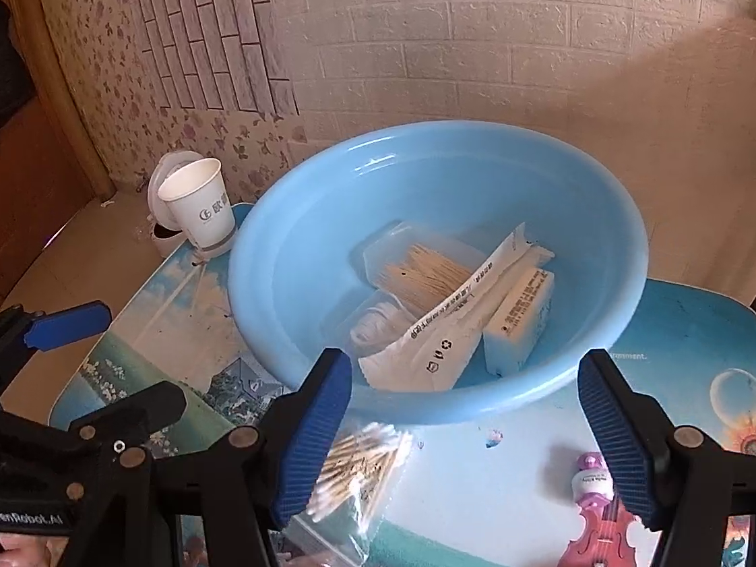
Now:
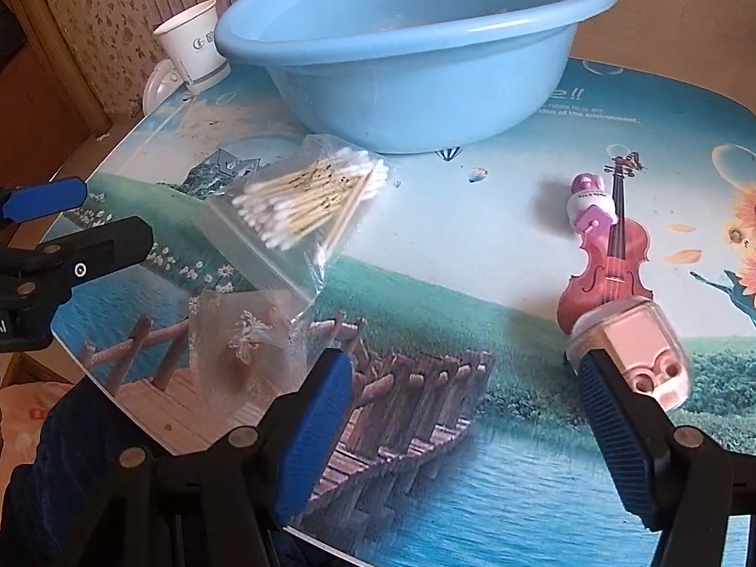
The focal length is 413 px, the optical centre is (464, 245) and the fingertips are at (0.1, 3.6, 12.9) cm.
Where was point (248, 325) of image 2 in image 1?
out of view
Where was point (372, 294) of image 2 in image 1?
[406, 555]
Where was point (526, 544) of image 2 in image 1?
out of view
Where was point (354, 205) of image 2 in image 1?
[386, 476]
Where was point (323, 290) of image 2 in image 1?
[367, 556]
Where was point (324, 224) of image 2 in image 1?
[360, 493]
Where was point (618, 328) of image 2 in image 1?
out of view
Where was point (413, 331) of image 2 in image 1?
out of view
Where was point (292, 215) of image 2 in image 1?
[333, 491]
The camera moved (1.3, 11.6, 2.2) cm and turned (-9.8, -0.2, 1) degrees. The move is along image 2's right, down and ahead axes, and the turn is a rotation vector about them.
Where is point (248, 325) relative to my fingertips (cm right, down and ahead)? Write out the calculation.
In image 1: out of view, so can't triangulate
Estimated depth ≈ 14.3 cm
Right of the camera ≈ -8.4 cm
Down from the camera ≈ 3.1 cm
Offset = (right, down, depth) − fingertips = (-8.4, 3.1, 14.3) − (0.1, 3.6, 12.9) = (-8.5, -0.5, 1.4) cm
Between the fingers? no
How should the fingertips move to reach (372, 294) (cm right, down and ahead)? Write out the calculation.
In image 1: (406, 555)
Lens distortion: too large to triangulate
Estimated depth ≈ 18.4 cm
Right of the camera = (x − centre x) × depth / focal length = (372 − 464) × 18.4 / 413 = -4.1 cm
Down from the camera = (y − centre y) × depth / focal length = (294 − 245) × 18.4 / 413 = 2.2 cm
Offset = (right, down, depth) − fingertips = (-4.1, 2.2, 18.4) − (0.1, 3.6, 12.9) = (-4.2, -1.4, 5.5) cm
Between the fingers? no
